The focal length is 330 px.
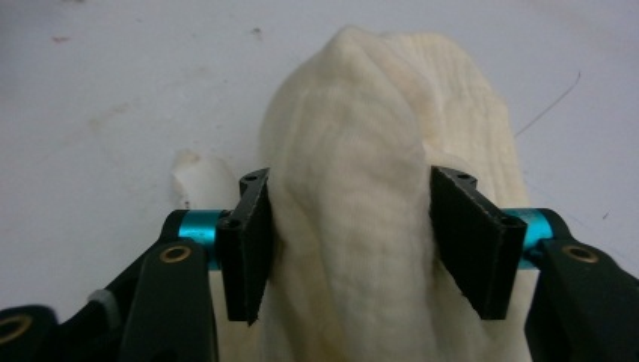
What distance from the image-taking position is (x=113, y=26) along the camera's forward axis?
0.229m

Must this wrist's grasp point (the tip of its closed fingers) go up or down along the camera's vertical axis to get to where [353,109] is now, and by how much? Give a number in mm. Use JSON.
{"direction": "up", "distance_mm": 29}

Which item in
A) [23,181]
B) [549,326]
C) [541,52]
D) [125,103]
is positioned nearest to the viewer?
[549,326]

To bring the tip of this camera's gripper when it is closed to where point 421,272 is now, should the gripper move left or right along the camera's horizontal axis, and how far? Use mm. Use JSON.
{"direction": "right", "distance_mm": 18}

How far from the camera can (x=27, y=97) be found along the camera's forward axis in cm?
19.4

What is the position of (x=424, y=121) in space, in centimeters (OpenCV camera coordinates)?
(5.2, -3.0, 16.0)

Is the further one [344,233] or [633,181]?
[633,181]

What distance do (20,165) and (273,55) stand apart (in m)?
0.150

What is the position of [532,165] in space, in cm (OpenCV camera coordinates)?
(10.9, -0.8, 16.5)

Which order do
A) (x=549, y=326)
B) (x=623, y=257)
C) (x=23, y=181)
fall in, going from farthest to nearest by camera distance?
(x=23, y=181) > (x=623, y=257) > (x=549, y=326)

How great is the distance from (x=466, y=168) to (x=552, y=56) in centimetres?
12.6

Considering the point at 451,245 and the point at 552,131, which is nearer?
the point at 451,245

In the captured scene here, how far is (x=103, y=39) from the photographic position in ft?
0.726

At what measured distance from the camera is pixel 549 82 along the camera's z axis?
7.69 inches

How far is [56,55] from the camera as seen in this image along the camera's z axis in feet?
0.702

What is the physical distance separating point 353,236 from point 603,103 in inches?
7.61

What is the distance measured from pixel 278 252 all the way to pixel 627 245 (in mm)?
155

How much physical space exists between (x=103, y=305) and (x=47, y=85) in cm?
20.4

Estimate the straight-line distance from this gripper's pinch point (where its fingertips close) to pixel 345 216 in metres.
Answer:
0.025

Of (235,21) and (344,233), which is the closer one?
(344,233)

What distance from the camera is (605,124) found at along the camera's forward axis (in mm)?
178

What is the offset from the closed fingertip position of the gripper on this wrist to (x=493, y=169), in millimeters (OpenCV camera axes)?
(76, -14, 45)

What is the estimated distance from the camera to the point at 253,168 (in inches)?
6.41

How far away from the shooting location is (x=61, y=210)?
0.153 metres

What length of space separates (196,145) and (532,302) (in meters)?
0.156

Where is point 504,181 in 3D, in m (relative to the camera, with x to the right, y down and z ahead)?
(0.087, 0.000, 0.153)

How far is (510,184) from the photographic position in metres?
0.151
